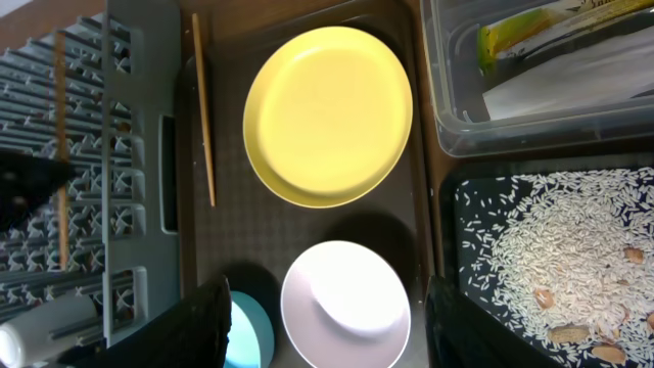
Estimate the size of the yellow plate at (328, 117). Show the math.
Real size ≈ 18.5 cm
Edge pixels: (286, 199), (368, 35)
Size in pixels = √((368 − 286)² + (199 − 35)²) = 183 px
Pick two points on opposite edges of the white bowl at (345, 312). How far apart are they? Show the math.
Real size ≈ 11.7 cm
Edge pixels: (281, 304), (408, 304)
Size in pixels = 408 − 281 = 127 px
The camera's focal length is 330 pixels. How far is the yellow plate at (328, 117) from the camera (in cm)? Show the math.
Distance = focal length × real size ÷ size in pixels = 330 × 18.5 ÷ 183 = 33.4 cm
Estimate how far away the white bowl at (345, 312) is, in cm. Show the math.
Distance = focal length × real size ÷ size in pixels = 330 × 11.7 ÷ 127 = 30.4 cm
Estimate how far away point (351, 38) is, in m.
0.336
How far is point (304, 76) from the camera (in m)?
0.365
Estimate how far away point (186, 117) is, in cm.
43.0
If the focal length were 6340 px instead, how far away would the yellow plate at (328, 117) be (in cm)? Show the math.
Distance = focal length × real size ÷ size in pixels = 6340 × 18.5 ÷ 183 = 640.9 cm
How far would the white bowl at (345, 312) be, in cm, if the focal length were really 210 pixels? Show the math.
Distance = focal length × real size ÷ size in pixels = 210 × 11.7 ÷ 127 = 19.3 cm
